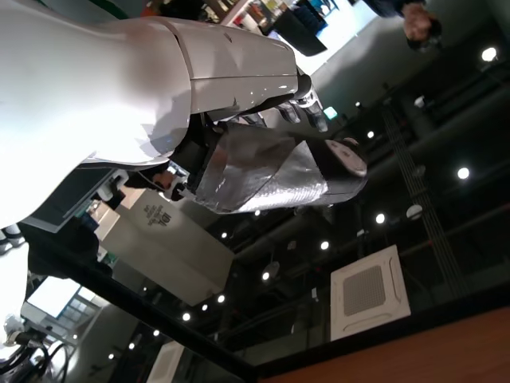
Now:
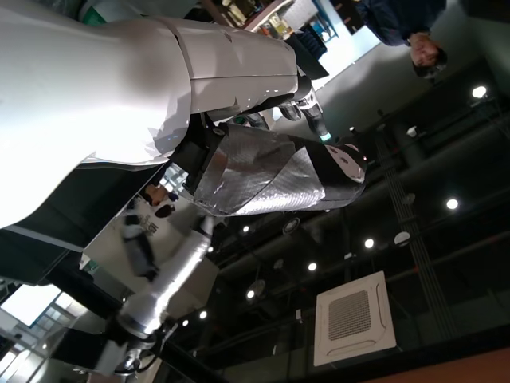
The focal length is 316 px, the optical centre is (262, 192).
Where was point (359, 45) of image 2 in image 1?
[361, 16]
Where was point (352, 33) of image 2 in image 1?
[352, 3]
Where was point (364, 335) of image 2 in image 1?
[379, 309]
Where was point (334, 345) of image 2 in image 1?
[350, 321]
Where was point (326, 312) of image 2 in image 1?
[340, 289]
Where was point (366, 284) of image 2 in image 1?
[379, 259]
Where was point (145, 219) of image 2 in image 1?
[158, 209]
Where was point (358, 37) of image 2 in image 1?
[358, 8]
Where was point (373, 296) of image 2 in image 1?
[386, 270]
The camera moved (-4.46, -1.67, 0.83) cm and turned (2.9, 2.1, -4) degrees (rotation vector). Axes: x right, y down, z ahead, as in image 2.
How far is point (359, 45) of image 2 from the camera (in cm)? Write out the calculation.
In image 1: (361, 16)
Lens distortion: small
Corrected for the turn = (361, 16) rotated by (-2.9, -2.1, 4) degrees = (357, 45)
Shift in x = 357 - 359 = -2 px, too small to triangulate
Estimated depth ~ 619.8 cm
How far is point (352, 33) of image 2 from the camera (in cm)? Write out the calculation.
In image 1: (352, 3)
Lens distortion: small
Corrected for the turn = (352, 3) rotated by (-2.9, -2.1, 4) degrees = (349, 32)
Shift in x = 349 - 352 = -3 px, too small to triangulate
Estimated depth ~ 612.6 cm
